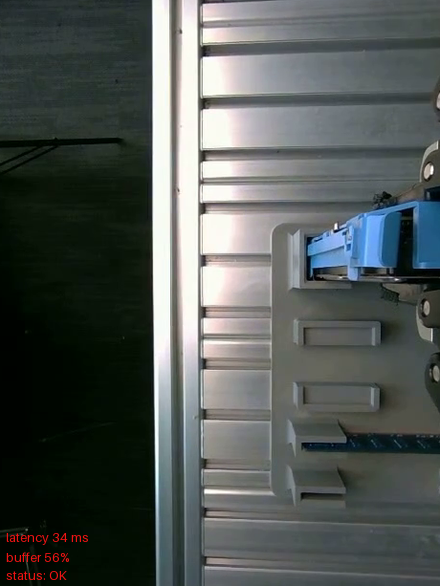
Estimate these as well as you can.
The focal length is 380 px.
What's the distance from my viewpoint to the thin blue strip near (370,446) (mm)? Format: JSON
{"value_mm": 257}

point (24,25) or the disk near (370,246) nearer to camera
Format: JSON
{"value": "disk near (370,246)"}

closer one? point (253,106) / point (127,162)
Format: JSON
{"value": "point (253,106)"}

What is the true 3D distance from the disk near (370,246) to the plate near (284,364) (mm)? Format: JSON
{"value_mm": 164}

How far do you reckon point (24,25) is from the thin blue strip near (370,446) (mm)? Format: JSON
{"value_mm": 1360}

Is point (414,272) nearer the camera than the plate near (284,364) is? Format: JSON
{"value": true}

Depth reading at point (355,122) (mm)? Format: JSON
{"value_mm": 281}

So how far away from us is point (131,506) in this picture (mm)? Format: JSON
{"value_mm": 1105}

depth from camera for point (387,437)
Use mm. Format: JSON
{"value_mm": 270}

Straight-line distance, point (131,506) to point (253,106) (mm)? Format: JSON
{"value_mm": 1158}

